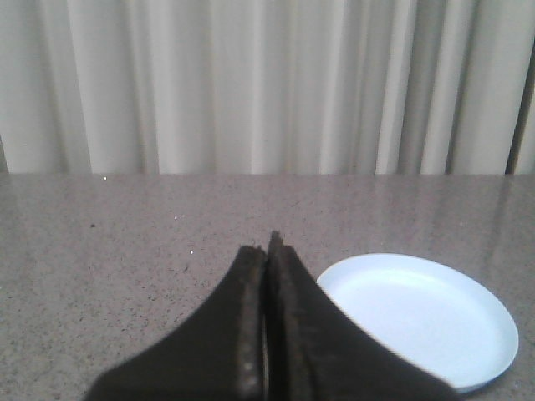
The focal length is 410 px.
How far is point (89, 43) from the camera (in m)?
0.694
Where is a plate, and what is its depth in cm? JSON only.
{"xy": [418, 317], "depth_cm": 41.3}
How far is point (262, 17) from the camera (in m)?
0.670
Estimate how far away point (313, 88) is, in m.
0.727
